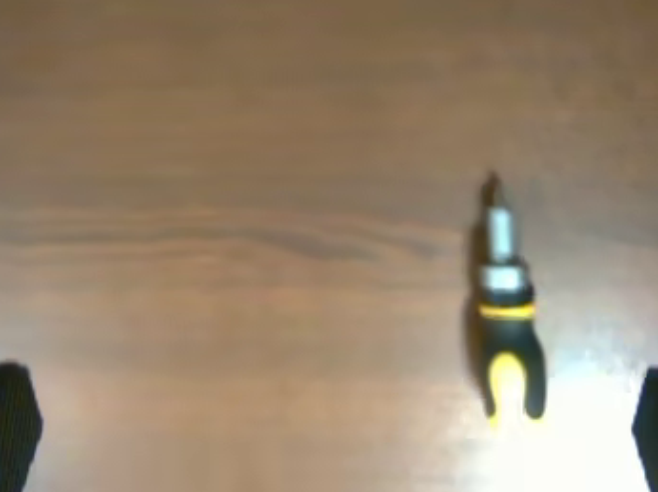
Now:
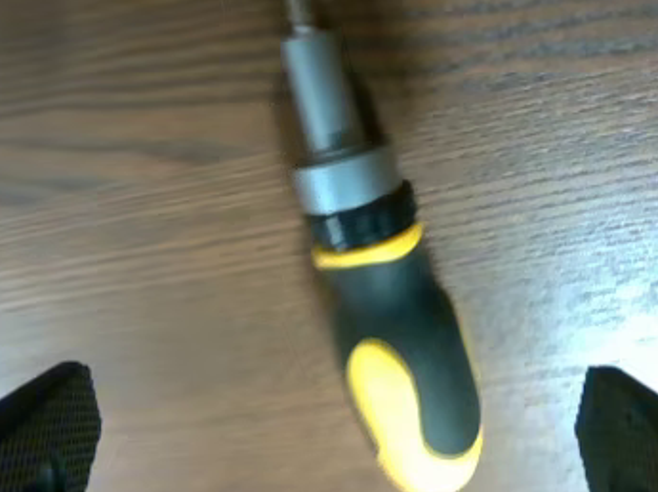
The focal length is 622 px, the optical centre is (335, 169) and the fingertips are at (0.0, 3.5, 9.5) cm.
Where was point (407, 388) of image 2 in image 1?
[521, 379]
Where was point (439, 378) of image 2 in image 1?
[534, 377]
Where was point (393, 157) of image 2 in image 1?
[530, 272]
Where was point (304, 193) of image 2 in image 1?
[481, 276]
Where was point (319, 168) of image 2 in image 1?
[495, 268]
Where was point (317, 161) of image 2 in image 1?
[494, 265]
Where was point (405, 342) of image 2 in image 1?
[523, 355]
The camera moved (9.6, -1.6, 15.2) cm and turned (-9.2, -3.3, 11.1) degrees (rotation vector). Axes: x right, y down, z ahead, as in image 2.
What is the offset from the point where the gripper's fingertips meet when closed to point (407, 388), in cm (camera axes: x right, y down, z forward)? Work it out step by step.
In image 1: (521, 379)
Lens distortion: small
With the camera's turn undone = (521, 379) rotated by (9.2, 3.3, -11.1) degrees = (580, 234)
Parallax in x = 580 - 407 = 173 px
Pixels from centre = 580 - 335 = 245 px
Depth = (focal length × move right - pixels from centre × move ahead) / parallax = (622 × 9.6 - 245 × 15.2) / 173 = (5971.2 - 3724) / 173 = 2247.2 / 173 = 13.0 cm
Right of the camera = (x - centre x) × depth / focal length = (407 - 335) × 13.0 / 622 = 1.5 cm
Down from the camera = (y - centre y) × depth / focal length = (388 - 169) × 13.0 / 622 = 4.6 cm
From the fingertips = (right, down, depth) - fingertips = (1.5, 4.6, 13.0) - (0.0, 3.5, 9.5) = (1.5, 1.1, 3.5) cm
Would the fingertips close on that exact spot? no
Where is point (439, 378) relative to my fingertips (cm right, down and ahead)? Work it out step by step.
In image 1: (534, 377)
Lens distortion: small
With the camera's turn undone = (534, 377) rotated by (9.2, 3.3, -11.1) degrees = (593, 230)
Parallax in x = 593 - 439 = 154 px
Pixels from centre = 593 - 335 = 258 px
Depth = (focal length × move right - pixels from centre × move ahead) / parallax = (622 × 9.6 - 258 × 15.2) / 154 = (5971.2 - 3921.6) / 154 = 2049.6 / 154 = 13.3 cm
Right of the camera = (x - centre x) × depth / focal length = (439 - 335) × 13.3 / 622 = 2.2 cm
Down from the camera = (y - centre y) × depth / focal length = (378 - 169) × 13.3 / 622 = 4.5 cm
From the fingertips = (right, down, depth) - fingertips = (2.2, 4.5, 13.3) - (0.0, 3.5, 9.5) = (2.2, 1.0, 3.8) cm
Would the fingertips close on that exact spot? no
